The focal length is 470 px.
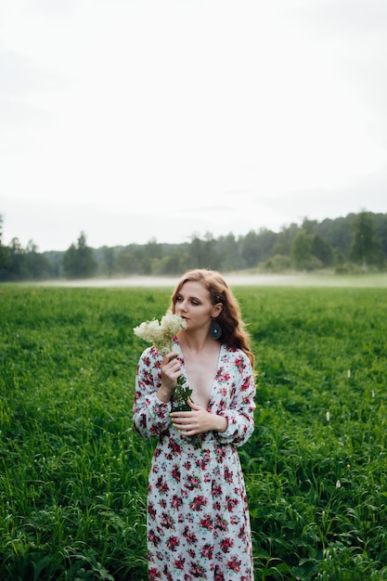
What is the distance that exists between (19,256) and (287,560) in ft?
48.0

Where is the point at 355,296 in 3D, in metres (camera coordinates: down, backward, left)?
(0.24, -18.50, -6.35)

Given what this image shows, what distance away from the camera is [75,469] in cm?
383

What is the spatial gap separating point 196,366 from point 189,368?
4 cm

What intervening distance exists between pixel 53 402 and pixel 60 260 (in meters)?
17.8

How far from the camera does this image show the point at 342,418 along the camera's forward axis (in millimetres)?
5367

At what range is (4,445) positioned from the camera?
14.1 ft

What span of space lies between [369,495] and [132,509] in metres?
1.90

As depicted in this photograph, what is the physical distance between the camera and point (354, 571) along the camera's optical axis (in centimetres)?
291

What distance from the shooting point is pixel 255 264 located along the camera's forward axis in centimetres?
3538

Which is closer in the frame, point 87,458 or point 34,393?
point 87,458

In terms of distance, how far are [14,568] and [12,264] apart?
13.6 m

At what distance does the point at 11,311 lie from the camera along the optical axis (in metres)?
11.5

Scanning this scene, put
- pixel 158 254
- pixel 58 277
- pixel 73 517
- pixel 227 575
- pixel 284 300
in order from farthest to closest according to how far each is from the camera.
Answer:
pixel 158 254, pixel 58 277, pixel 284 300, pixel 73 517, pixel 227 575

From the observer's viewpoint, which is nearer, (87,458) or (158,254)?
(87,458)

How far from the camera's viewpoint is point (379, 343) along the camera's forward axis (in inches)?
363

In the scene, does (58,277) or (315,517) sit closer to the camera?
(315,517)

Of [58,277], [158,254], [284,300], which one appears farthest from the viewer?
[158,254]

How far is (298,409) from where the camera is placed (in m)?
5.80

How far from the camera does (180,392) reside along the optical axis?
2166 millimetres

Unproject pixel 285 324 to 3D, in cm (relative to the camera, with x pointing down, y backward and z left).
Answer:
(79, -1103, -214)

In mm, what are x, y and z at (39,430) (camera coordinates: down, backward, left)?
(1347, -4562, 1486)

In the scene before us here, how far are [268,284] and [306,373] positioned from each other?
2366 centimetres
